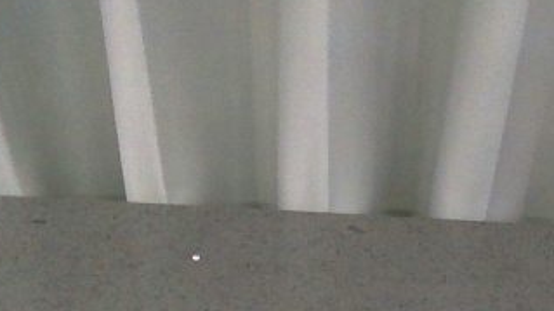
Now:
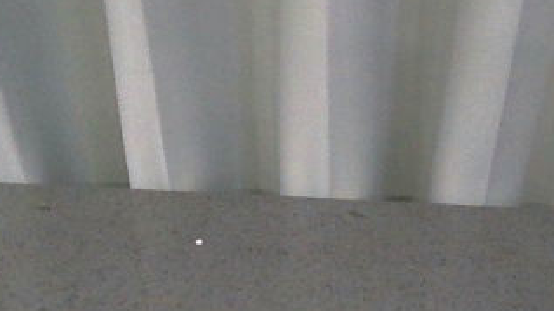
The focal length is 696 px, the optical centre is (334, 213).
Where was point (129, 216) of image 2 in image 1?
[125, 230]
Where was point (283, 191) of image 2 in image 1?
[282, 205]
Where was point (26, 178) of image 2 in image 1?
[22, 190]
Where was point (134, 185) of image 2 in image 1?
[131, 198]
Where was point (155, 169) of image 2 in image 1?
[152, 182]
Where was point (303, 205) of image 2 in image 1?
[301, 220]
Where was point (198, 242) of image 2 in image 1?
[195, 258]
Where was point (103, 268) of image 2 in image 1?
[98, 284]
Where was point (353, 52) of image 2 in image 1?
[353, 66]
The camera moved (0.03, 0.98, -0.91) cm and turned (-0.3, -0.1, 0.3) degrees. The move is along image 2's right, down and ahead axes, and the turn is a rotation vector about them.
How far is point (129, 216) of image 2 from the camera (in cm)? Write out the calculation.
In image 1: (125, 230)
Lens distortion: small
Corrected for the turn = (125, 230) rotated by (0.3, 0.1, -0.3) degrees = (126, 227)
Shift in y = 227 − 216 = 11 px
Pixels from centre = 227 − 213 = 14 px
Depth = (focal length × move down − pixels from centre × move ahead) ÷ shift = (696 × 0.98 − 14 × (-0.91)) ÷ 11 = (682.08 − (-12.74)) ÷ 11 = 694.82 ÷ 11 = 63.2 cm
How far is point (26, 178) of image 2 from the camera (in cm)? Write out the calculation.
In image 1: (22, 190)
Lens distortion: small
Corrected for the turn = (22, 190) rotated by (0.3, 0.1, -0.3) degrees = (23, 188)
Shift in y = 188 − 178 = 10 px
Pixels from centre = 188 − 213 = -25 px
Depth = (focal length × move down − pixels from centre × move ahead) ÷ shift = (696 × 0.98 − (-25) × (-0.91)) ÷ 10 = (682.08 − 22.75) ÷ 10 = 659.33 ÷ 10 = 65.9 cm
